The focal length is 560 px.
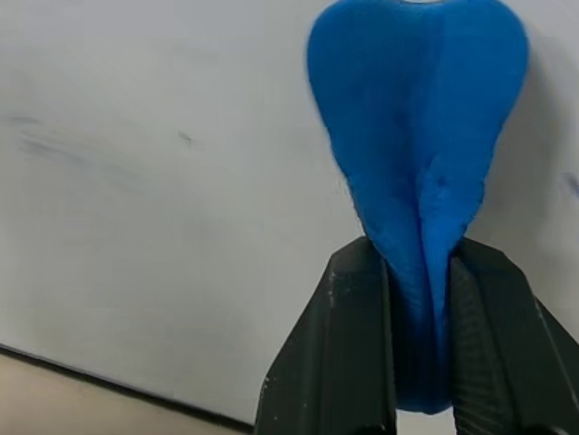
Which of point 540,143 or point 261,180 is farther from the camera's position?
point 261,180

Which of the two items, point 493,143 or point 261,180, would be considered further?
point 261,180

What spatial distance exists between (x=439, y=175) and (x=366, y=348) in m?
0.03

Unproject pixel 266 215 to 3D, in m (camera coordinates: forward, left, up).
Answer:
(0.128, 0.005, 0.001)

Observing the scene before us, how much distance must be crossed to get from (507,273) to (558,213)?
0.04 metres

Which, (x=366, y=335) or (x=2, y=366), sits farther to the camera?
(x=2, y=366)

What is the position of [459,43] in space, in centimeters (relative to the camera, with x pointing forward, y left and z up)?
(8.2, -2.6, 2.7)

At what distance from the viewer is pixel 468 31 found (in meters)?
0.08

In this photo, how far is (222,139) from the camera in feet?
0.40

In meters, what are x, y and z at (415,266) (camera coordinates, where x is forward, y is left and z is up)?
(0.084, -0.019, -0.007)

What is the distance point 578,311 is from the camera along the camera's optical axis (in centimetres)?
11.3

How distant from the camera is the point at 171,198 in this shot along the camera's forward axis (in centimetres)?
13.7

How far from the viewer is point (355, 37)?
0.08m

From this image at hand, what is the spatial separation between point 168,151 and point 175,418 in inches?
3.72

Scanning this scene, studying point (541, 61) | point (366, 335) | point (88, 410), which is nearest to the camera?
point (366, 335)

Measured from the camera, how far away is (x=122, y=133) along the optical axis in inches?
5.24

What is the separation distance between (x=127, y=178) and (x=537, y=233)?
9.5 cm

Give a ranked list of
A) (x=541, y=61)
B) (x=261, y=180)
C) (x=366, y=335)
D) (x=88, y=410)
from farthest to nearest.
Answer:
(x=88, y=410) → (x=261, y=180) → (x=541, y=61) → (x=366, y=335)

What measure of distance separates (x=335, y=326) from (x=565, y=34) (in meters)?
0.06

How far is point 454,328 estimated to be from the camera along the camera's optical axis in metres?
0.08

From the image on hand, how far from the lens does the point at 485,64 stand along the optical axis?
8.2 centimetres

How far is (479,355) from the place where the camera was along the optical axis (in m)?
0.07
